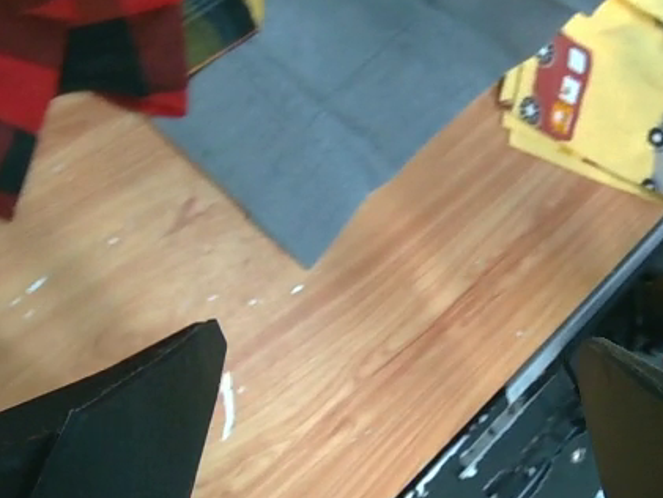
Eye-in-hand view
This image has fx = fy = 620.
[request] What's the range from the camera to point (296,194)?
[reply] 34.2 centimeters.
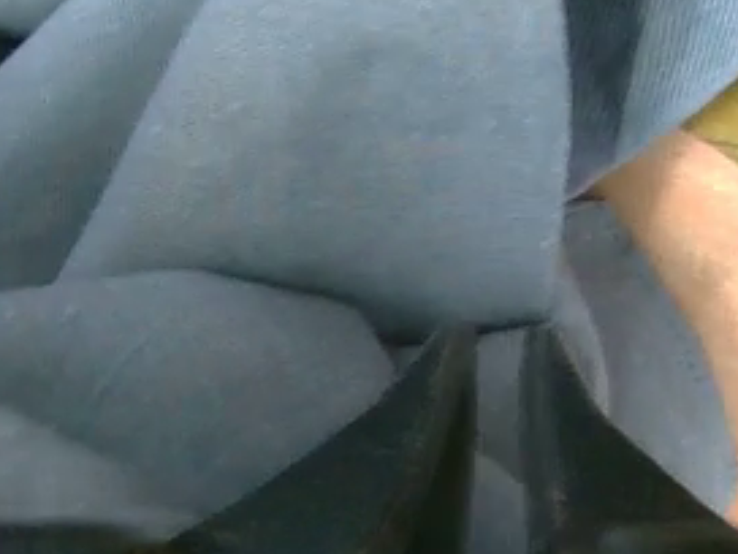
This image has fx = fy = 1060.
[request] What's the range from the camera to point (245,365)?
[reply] 14.9 centimeters.
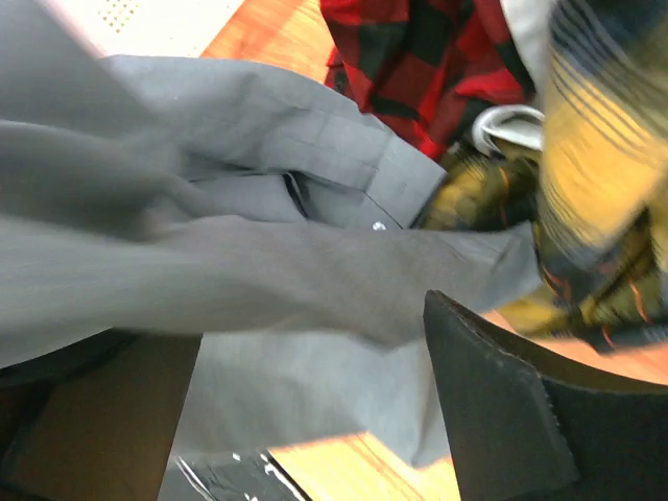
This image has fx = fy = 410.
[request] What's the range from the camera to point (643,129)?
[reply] 12.5 centimeters.
